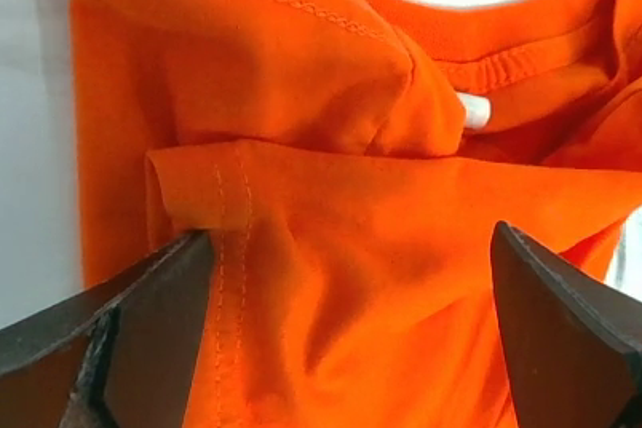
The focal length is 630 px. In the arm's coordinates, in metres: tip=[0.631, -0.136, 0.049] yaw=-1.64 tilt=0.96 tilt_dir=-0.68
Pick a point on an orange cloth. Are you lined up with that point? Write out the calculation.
Orange cloth: pixel (265, 99)
Where the gripper would land if lowered vertically: (304, 223)
Error right in the picture ~ -0.012 m
Error up in the picture ~ 0.033 m
Picture right, in the arm's axes = (cos(yaw), sin(yaw)) = (cos(-1.64), sin(-1.64)) = (-0.069, -0.998)
Picture up, in the arm's axes = (-sin(yaw), cos(yaw)) = (0.998, -0.069)
Move = error right * picture right + error up * picture up = -0.012 * (-0.069, -0.998) + 0.033 * (0.998, -0.069) = (0.034, 0.010) m
New position = tip + move = (0.631, -0.136) + (0.034, 0.010) = (0.665, -0.126) m
Distance to move = sqrt(0.034**2 + 0.010**2) = 0.035 m
Lined up (within 0.02 m)? 0.035 >= 0.02, so no
